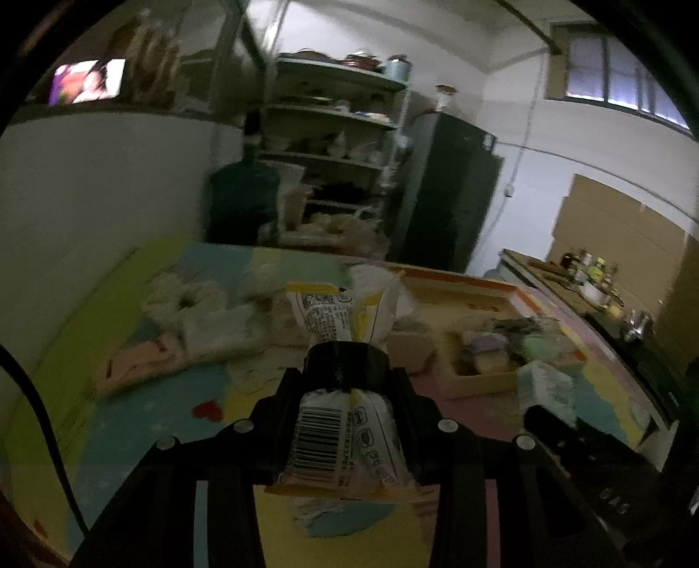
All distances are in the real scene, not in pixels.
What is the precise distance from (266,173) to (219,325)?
83.5 centimetres

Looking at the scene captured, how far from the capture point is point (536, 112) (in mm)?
1280

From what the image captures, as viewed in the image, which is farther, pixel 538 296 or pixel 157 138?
pixel 538 296

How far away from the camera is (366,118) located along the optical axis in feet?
5.28

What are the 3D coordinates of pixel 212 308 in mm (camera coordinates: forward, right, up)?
(261, -145, -4)

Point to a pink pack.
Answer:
(136, 363)

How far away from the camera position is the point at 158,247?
0.40 metres

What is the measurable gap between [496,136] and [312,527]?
2686mm

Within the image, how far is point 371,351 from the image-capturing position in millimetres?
109

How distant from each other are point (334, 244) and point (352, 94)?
1.61m

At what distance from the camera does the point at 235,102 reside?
1.14 meters

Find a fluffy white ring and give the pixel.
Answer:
(184, 302)

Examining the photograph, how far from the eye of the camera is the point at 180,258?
0.38 m

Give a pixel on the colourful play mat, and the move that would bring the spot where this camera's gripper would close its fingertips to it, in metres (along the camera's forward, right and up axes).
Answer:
(131, 420), offset (0.020, -0.177, -0.060)

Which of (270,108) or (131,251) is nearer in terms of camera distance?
(131,251)

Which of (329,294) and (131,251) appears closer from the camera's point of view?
(329,294)

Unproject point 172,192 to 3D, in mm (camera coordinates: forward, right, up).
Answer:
(519, -436, 278)

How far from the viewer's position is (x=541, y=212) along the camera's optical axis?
145.6cm

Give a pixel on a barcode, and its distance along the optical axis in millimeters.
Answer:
[317,437], 81 millimeters

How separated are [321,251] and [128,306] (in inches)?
33.41

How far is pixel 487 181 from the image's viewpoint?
69.77 inches
